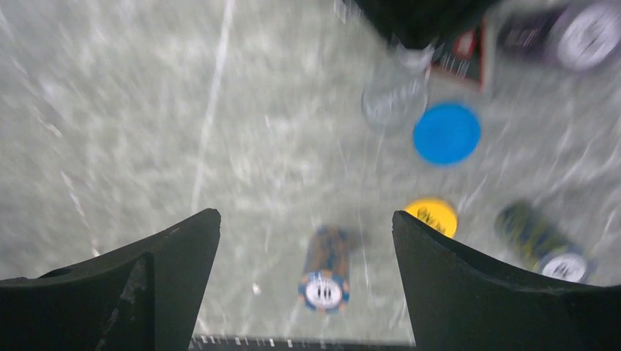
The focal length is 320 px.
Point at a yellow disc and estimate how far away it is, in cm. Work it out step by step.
Position in the image: (432, 210)
Endpoints: (416, 200), (456, 225)
Apparent size = √((456 - 416)² + (225 - 200)²) = 47 px
Real size ≈ 4.3 cm
Distance from the camera = focal length × real size / apparent size = 320 × 4.3 / 47 = 29.3 cm
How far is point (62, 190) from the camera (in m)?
0.316
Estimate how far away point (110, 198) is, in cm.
31.3
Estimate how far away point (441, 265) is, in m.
0.087
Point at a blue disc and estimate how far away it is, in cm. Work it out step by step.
Position in the image: (447, 131)
Endpoints: (423, 157), (470, 110)
Apparent size = √((470 - 423)² + (157 - 110)²) = 66 px
Real size ≈ 4.9 cm
Distance from the camera = focal length × real size / apparent size = 320 × 4.9 / 66 = 23.8 cm
